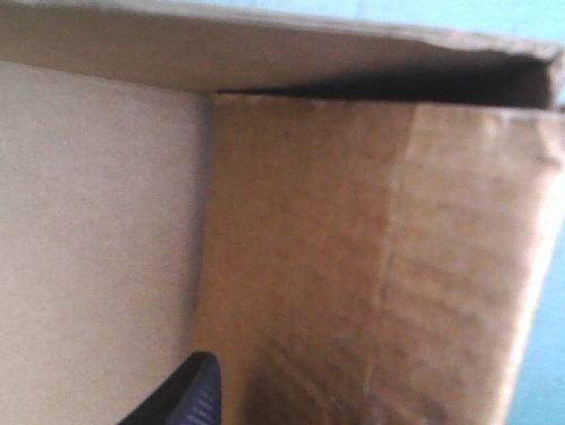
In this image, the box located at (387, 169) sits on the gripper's right.
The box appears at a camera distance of 0.082 m.
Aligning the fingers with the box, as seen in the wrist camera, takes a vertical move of 0.055 m up.
